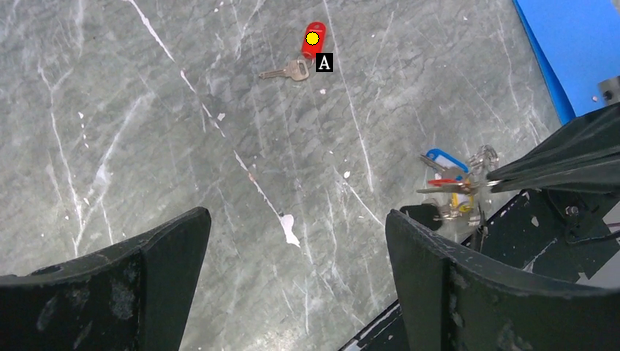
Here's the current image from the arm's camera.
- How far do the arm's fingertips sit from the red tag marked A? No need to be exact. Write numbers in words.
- Twenty-six centimetres
